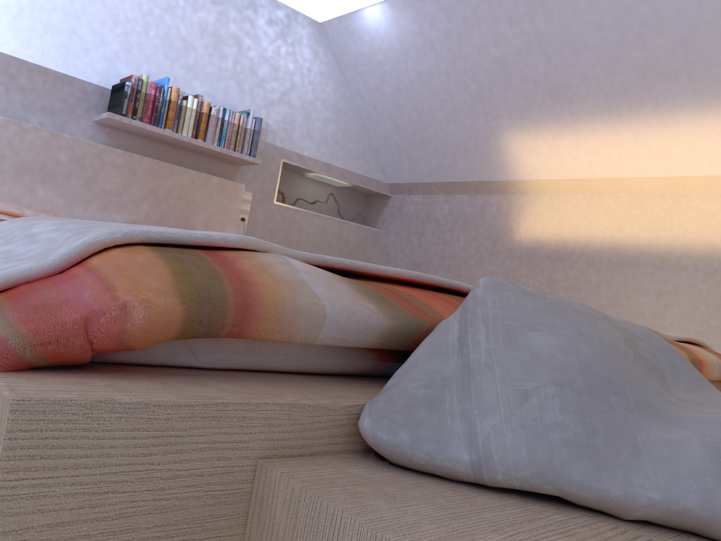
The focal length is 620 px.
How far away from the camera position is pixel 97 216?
10.8 ft

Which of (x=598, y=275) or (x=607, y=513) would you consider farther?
(x=598, y=275)

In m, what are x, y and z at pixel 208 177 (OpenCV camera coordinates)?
(-0.89, -0.55, 3.68)

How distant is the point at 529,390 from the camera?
633 mm

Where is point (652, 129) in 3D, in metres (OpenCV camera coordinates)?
(1.44, -0.69, 3.08)

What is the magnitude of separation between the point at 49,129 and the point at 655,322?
319cm

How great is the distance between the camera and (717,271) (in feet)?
9.79

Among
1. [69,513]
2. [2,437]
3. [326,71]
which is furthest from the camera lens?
[326,71]

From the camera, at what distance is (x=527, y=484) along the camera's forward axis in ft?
1.91

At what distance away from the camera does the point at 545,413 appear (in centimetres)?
61

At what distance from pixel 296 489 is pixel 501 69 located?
3315 mm

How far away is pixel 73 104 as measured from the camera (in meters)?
3.26

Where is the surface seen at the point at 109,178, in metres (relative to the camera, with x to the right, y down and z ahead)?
(-1.33, -0.49, 3.31)

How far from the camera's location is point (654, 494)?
1.84 feet

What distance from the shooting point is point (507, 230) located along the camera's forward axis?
12.9 ft

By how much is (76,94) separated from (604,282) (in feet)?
9.79

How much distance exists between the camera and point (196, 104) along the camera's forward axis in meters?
3.49

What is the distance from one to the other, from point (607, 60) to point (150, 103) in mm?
2333

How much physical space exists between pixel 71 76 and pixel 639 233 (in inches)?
121

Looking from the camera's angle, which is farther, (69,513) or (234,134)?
(234,134)

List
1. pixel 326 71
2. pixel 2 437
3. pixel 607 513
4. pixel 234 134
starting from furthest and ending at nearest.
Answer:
pixel 326 71
pixel 234 134
pixel 607 513
pixel 2 437

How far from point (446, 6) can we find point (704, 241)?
183 centimetres

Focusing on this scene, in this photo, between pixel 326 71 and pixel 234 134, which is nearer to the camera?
pixel 234 134
